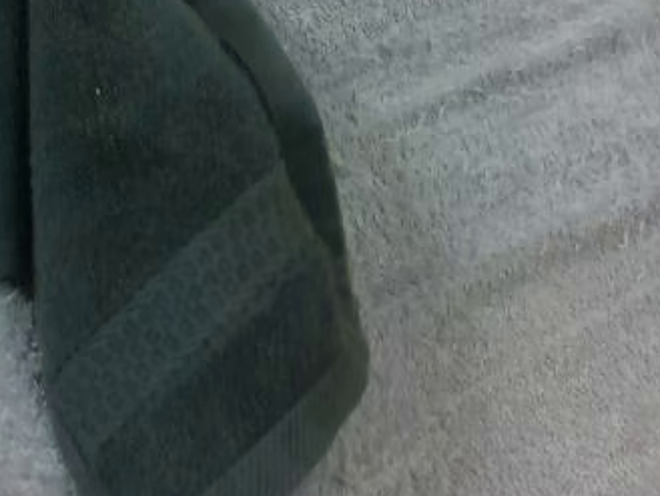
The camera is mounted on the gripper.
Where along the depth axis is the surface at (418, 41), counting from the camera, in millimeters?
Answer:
474 mm
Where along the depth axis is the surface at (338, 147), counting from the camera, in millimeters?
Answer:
442 mm
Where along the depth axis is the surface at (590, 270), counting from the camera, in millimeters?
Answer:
449 mm
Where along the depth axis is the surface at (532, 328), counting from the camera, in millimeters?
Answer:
431 mm
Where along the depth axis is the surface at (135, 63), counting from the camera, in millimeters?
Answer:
365 mm
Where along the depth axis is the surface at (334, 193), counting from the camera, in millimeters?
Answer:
417 mm
